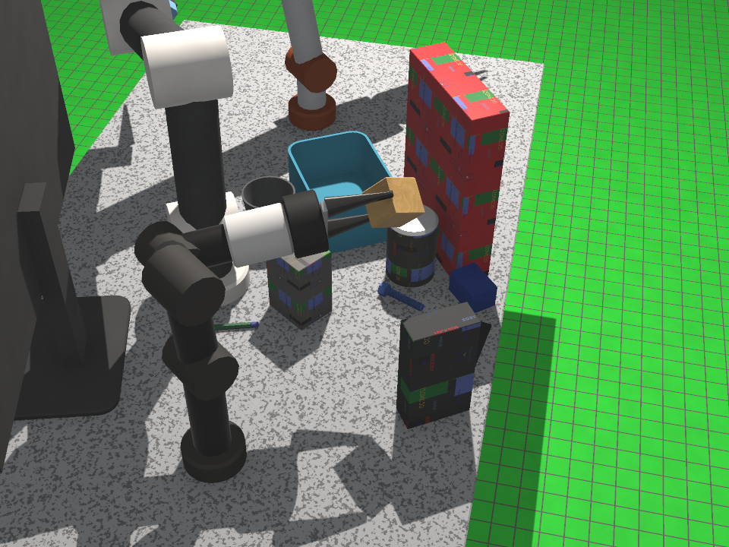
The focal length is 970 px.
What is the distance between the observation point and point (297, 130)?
1756 mm

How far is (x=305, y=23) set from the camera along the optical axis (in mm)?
1619

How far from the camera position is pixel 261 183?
1518 millimetres

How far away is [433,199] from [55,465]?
2.123 feet

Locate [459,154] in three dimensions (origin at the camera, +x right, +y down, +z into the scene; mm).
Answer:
(129, -162, 1327)

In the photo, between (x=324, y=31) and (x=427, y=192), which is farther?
(x=324, y=31)

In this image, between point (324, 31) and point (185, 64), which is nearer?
point (185, 64)

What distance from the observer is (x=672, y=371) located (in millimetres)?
2244

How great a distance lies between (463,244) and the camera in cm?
141.0

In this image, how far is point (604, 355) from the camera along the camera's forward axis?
7.476 ft

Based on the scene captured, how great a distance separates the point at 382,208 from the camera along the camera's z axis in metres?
1.165

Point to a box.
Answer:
[455,153]

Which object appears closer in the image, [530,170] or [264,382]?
[264,382]

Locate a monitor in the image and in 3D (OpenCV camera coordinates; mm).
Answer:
(38,250), at (-395, -28, 1180)

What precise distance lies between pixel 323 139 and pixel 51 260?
1.815 ft

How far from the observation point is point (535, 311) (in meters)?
2.383

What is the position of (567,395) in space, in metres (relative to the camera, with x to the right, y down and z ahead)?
(0.456, 0.274, 2.187)

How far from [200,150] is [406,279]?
379 mm

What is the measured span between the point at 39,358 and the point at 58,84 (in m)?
0.386
